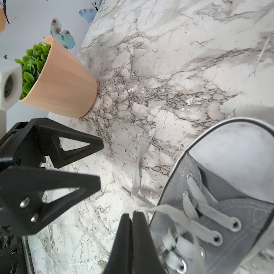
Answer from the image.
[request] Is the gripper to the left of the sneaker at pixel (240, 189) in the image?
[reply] Yes
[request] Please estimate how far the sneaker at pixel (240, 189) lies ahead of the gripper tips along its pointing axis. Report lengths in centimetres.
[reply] It's 2.2 centimetres.
